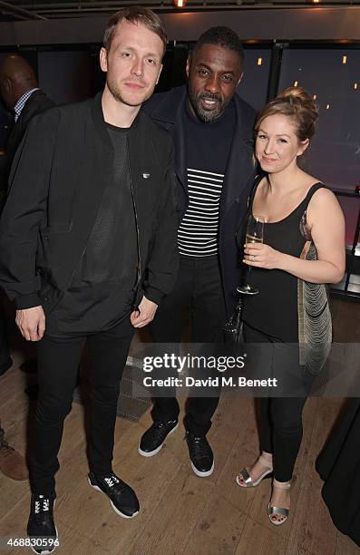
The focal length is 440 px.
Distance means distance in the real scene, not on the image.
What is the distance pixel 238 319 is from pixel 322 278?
1.55 ft

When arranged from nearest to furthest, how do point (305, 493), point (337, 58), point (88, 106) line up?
1. point (88, 106)
2. point (305, 493)
3. point (337, 58)

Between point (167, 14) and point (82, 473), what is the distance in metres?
5.61

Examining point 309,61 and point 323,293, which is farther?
point 309,61

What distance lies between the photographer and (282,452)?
2.02 metres

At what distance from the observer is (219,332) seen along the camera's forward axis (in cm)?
233

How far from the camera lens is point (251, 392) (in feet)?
10.2

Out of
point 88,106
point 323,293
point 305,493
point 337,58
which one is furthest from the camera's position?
point 337,58

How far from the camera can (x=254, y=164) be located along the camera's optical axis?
2.01 metres

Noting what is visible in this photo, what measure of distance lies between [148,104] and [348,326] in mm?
3201

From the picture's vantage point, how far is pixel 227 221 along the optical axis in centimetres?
207

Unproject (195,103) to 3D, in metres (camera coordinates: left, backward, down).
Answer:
(-0.07, -2.02, -0.81)

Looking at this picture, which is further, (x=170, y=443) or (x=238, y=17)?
(x=238, y=17)

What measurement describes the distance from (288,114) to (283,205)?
0.35 meters

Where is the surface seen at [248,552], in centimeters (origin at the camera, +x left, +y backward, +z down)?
(-30, -192, 121)

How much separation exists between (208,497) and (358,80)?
5006 mm

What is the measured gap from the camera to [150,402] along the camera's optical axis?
2.90 m

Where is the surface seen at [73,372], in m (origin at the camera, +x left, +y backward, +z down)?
(0.42, -1.73, 0.38)

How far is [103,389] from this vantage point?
1.92 metres

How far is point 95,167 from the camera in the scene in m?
1.53

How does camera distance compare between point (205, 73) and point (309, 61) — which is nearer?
point (205, 73)

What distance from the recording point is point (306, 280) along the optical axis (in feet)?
5.75

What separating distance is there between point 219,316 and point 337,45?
4350 millimetres
